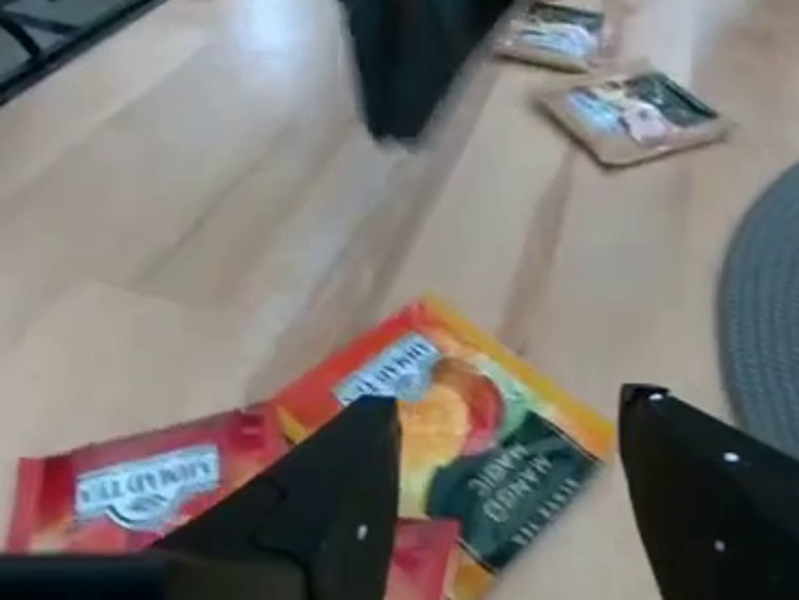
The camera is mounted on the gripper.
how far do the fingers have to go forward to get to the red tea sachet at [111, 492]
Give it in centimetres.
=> About 4 cm.
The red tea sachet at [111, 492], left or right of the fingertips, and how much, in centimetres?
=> 9 cm left to line up with the red tea sachet at [111, 492].
